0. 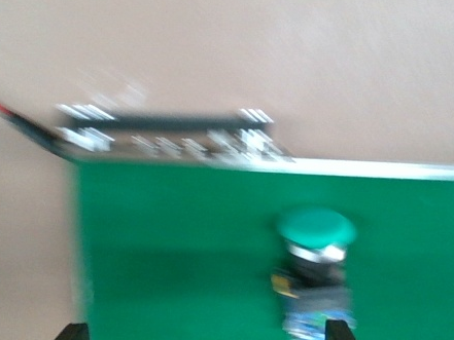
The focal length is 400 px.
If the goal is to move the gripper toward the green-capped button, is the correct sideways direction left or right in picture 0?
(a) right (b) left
a
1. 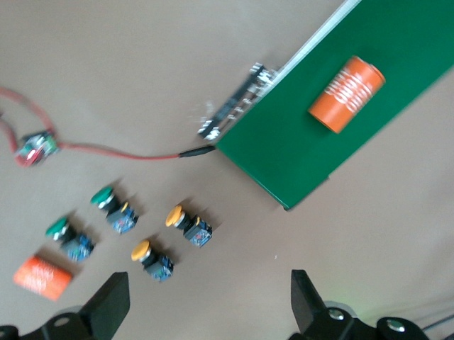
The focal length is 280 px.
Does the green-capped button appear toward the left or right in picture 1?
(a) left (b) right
a
